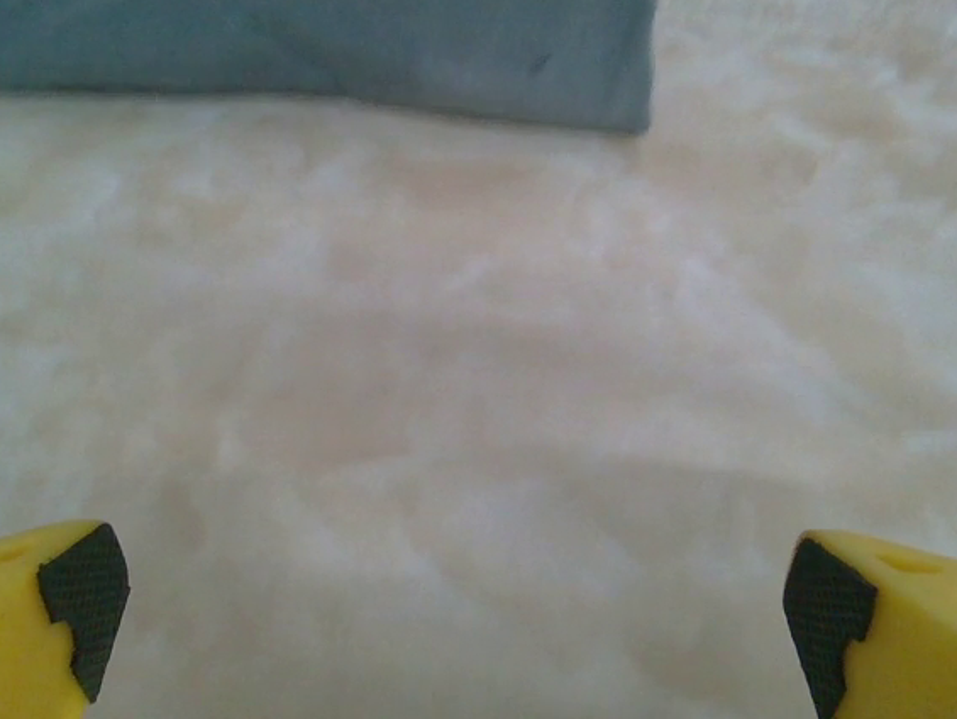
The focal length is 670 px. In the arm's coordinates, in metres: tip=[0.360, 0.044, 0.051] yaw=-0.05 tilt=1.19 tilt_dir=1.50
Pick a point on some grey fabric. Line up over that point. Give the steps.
Grey fabric: pixel (483, 11)
Going straight down, the gripper lands at: (442, 645)
Gap right in the image ≈ 0.009 m
Gap up in the image ≈ 0.191 m
Image right, in the arm's axes = (cos(yaw), sin(yaw)) = (cos(-0.05), sin(-0.05)) = (0.999, -0.050)
Image up, in the arm's axes = (-sin(yaw), cos(yaw)) = (0.050, 0.999)
Move = gap right × image right + gap up × image up = 0.009 × (0.999, -0.050) + 0.191 × (0.050, 0.999) = (0.019, 0.190) m
New position = tip + move = (0.360, 0.044) + (0.019, 0.190) = (0.379, 0.234) m
Length of the move = √(0.019² + 0.190²) = 0.191 m
Already lined up (within 0.02 m)? 0.191 ≥ 0.02, so no
